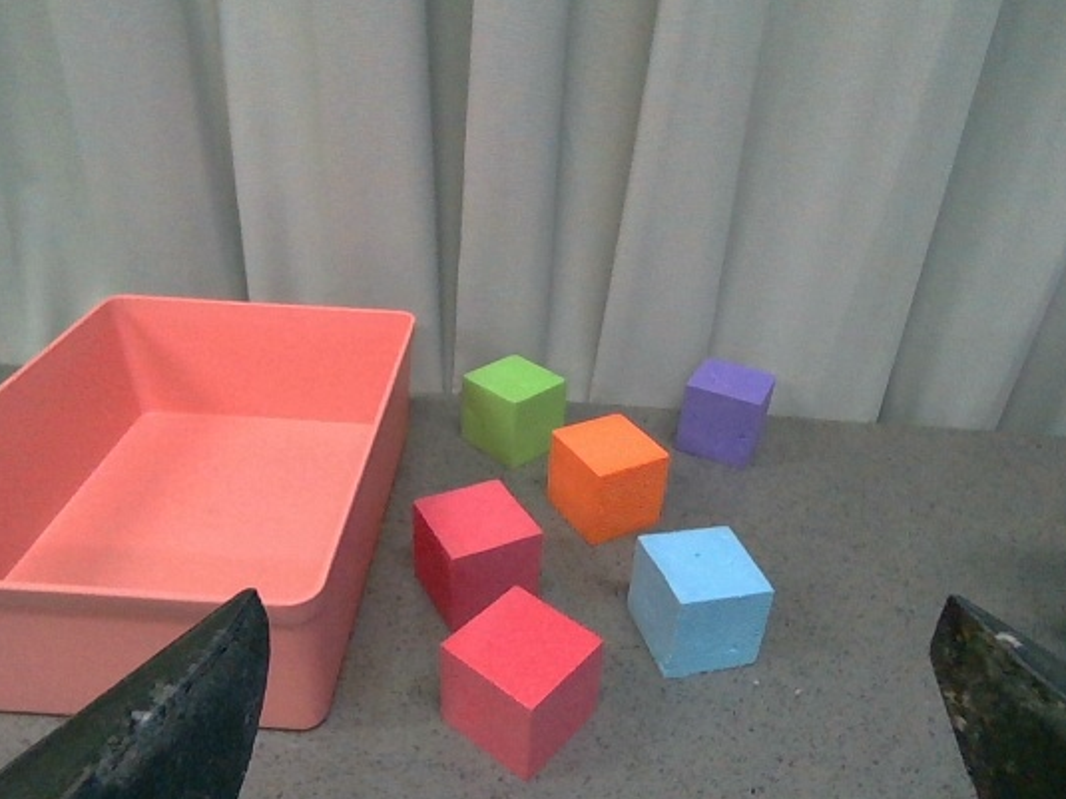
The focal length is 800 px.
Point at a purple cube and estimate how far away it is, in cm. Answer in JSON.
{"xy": [728, 395], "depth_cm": 62.8}
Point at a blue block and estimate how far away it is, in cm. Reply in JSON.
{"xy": [702, 594], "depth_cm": 43.6}
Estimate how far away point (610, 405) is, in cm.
73.1
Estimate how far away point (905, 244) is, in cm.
63.0
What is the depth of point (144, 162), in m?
0.63
